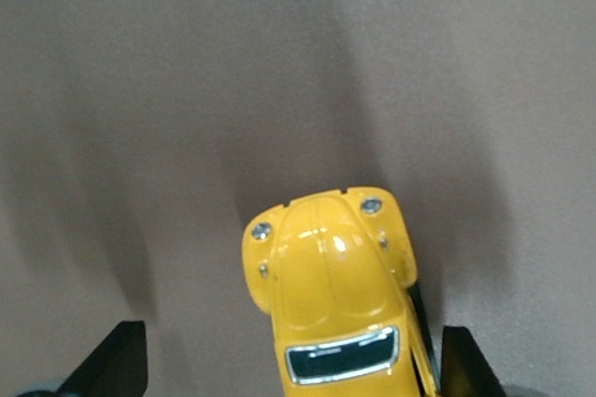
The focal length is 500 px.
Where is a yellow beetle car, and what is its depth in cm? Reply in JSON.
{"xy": [329, 265], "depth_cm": 12.7}
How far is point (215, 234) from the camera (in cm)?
15.6
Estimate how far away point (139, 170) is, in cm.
15.4
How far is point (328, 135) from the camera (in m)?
0.15
